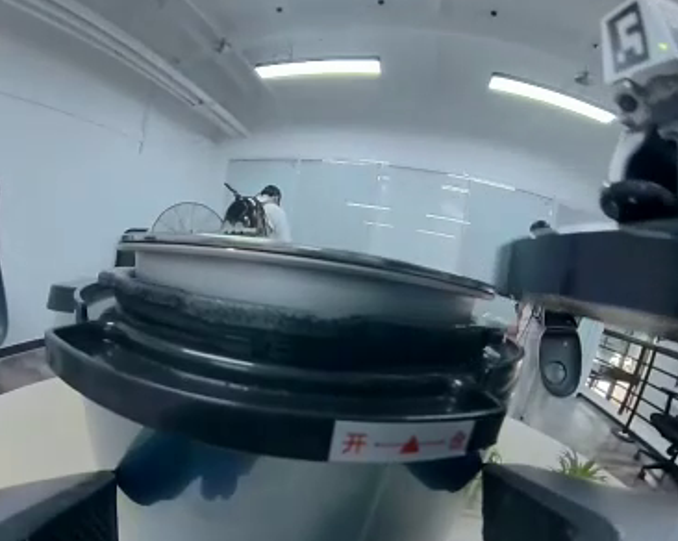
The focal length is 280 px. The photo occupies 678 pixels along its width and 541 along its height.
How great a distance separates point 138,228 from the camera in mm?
2869

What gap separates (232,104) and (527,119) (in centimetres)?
401.5

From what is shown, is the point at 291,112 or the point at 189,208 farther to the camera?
the point at 291,112

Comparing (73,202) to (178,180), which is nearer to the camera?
(73,202)

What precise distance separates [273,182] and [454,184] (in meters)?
2.43

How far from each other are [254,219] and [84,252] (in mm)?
1844

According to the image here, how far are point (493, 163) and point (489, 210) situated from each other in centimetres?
61.6

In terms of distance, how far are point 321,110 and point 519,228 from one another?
3052mm

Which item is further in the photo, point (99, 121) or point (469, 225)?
point (469, 225)

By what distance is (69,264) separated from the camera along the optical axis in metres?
2.05

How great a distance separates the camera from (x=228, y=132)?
153.67 inches

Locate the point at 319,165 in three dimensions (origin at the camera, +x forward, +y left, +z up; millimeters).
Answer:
(3884, 251, 1449)

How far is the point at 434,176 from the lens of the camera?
3.60 meters

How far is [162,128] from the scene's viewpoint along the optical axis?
9.948 feet

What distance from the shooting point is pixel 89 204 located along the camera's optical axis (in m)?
2.24

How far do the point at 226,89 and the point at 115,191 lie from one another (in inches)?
87.38

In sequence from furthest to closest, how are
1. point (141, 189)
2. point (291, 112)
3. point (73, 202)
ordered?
point (291, 112) > point (141, 189) > point (73, 202)

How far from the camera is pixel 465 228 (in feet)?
11.47

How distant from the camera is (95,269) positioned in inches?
92.50

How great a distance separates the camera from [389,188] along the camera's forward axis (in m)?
3.71

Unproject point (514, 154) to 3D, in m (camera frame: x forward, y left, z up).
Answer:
(3.382, -2.242, 1.583)

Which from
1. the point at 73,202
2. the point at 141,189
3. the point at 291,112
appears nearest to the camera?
the point at 73,202

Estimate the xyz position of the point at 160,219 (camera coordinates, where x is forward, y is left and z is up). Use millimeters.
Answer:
(2492, 1724, 574)
